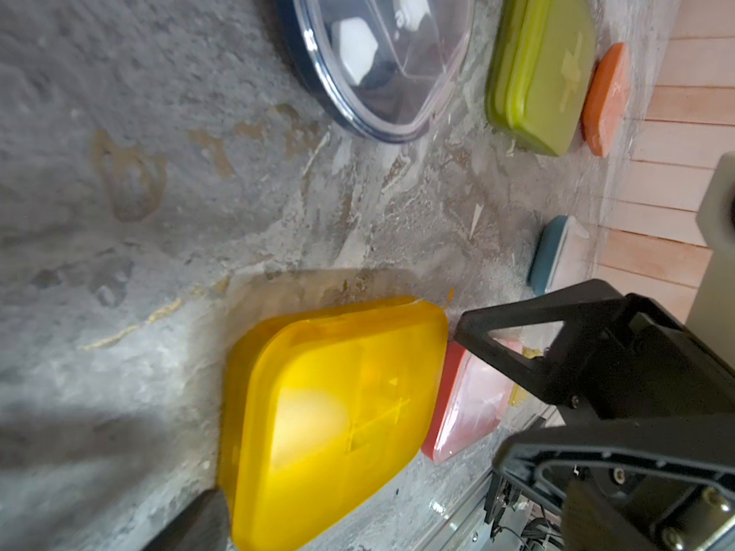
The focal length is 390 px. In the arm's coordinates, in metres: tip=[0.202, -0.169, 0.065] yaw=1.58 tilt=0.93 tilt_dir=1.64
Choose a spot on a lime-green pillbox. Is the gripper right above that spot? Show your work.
Lime-green pillbox: pixel (538, 54)
Spot straight below the gripper: (306, 439)
Gap right in the image ≈ 0.142 m
Gap up in the image ≈ 0.102 m
Image right, in the arm's axes = (cos(yaw), sin(yaw)) = (cos(1.58), sin(1.58)) = (-0.009, 1.000)
Image up, in the arm's axes = (-sin(yaw), cos(yaw)) = (-1.000, -0.009)
Move = gap right × image right + gap up × image up = 0.142 × (-0.009, 1.000) + 0.102 × (-1.000, -0.009) = (-0.103, 0.141) m
Target = tip + move = (0.202, -0.169) + (-0.103, 0.141) = (0.099, -0.028) m
Length of the move = √((-0.103)² + 0.141²) = 0.175 m
Lined up (within 0.02 m)? 0.175 ≥ 0.02, so no
